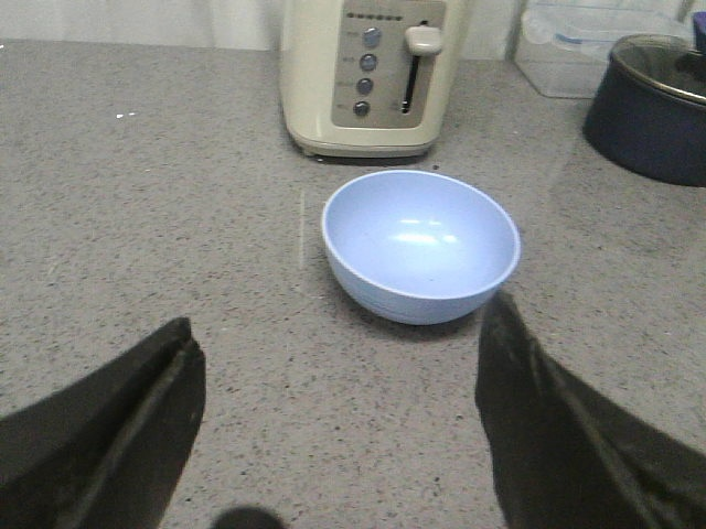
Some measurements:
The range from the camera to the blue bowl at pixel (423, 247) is 41.3 centimeters.
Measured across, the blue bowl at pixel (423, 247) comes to 12.7 centimeters.
